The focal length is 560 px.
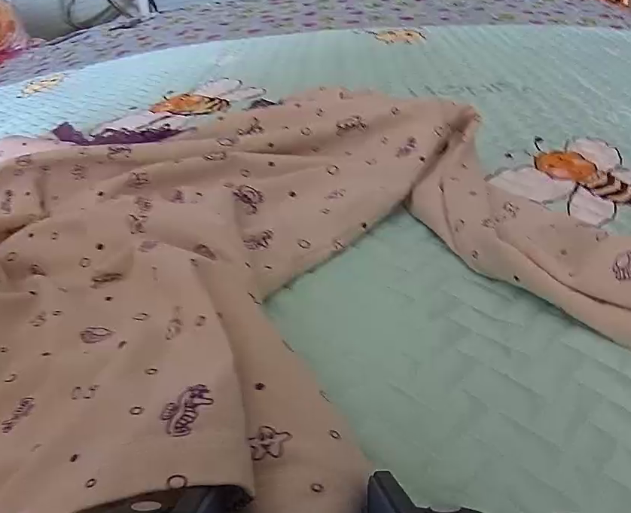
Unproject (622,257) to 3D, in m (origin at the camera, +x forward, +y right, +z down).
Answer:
(0.203, 0.123, -0.004)

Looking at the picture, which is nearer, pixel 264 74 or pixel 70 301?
pixel 70 301

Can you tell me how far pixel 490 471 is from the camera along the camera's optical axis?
161 mm

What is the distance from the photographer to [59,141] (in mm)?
457

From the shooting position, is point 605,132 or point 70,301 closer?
point 70,301

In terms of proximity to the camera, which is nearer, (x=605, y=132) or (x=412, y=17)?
(x=605, y=132)

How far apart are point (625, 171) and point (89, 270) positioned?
0.339 m

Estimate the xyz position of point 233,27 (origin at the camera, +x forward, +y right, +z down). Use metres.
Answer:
(1.054, -0.158, -0.463)

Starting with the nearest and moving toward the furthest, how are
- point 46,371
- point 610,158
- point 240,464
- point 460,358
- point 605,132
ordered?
point 240,464, point 46,371, point 460,358, point 610,158, point 605,132

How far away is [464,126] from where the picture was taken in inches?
12.72

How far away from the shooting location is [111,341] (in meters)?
0.190

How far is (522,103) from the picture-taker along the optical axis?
1.572 feet

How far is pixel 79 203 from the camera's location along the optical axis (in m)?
0.329

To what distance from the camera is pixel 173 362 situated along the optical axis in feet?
0.545

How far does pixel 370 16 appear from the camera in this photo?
1.004 metres

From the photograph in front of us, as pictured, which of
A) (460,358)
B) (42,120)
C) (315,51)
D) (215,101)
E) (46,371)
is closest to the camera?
(46,371)

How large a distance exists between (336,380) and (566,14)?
111.0cm

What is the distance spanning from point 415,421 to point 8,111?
770mm

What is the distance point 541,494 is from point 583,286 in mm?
92

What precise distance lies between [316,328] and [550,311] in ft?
0.327

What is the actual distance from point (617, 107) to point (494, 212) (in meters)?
0.323

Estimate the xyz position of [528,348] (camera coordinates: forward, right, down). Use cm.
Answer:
(20.6, 8.3, 3.4)

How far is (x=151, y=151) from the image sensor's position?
0.347 m
